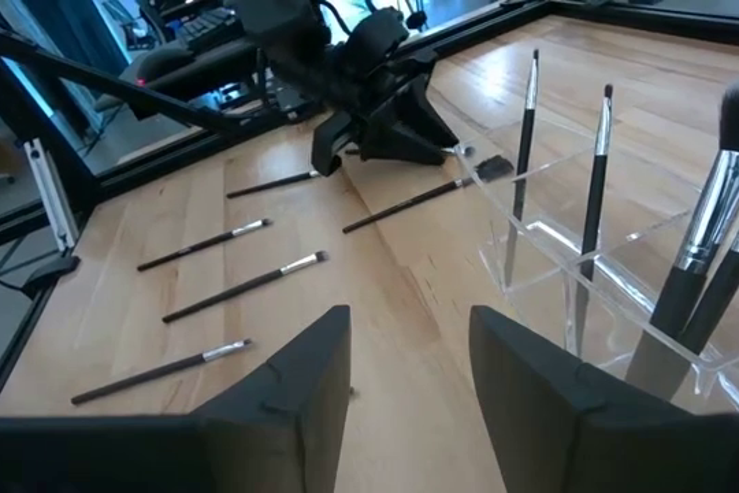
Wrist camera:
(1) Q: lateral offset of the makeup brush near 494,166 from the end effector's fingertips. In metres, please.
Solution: Around 0.097 metres to the right.
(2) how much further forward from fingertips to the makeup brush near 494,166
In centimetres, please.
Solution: Looks like 29.2 centimetres.
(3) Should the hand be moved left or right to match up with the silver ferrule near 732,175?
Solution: Pretty sure it's right.
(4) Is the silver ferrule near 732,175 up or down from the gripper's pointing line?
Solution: The gripper should go up.
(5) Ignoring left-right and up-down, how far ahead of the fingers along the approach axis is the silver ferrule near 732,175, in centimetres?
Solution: Around 6.5 centimetres forward.
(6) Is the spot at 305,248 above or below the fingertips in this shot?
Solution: The spot at 305,248 appears above the fingertips in the shot.
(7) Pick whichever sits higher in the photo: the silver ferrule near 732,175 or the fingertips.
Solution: The silver ferrule near 732,175 is higher in the photo.
